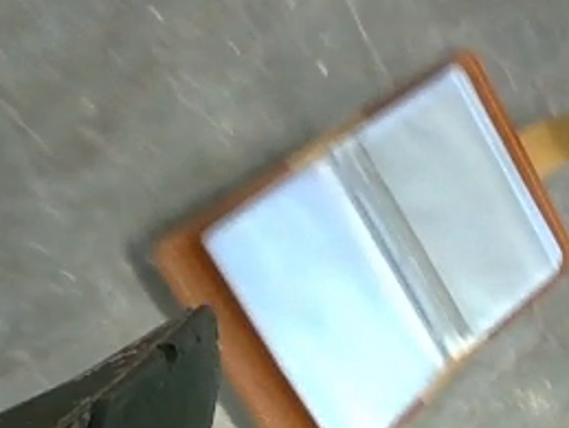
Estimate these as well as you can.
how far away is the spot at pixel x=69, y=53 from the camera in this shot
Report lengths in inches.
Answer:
About 11.5 inches from the camera.
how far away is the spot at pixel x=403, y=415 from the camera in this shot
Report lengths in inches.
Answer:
About 12.8 inches from the camera.
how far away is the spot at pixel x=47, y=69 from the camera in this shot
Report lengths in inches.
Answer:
About 11.4 inches from the camera.
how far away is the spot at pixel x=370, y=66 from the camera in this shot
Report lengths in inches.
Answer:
About 13.1 inches from the camera.
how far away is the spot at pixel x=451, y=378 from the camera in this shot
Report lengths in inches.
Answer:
About 13.3 inches from the camera.
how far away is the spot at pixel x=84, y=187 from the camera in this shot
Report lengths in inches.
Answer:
About 11.4 inches from the camera.
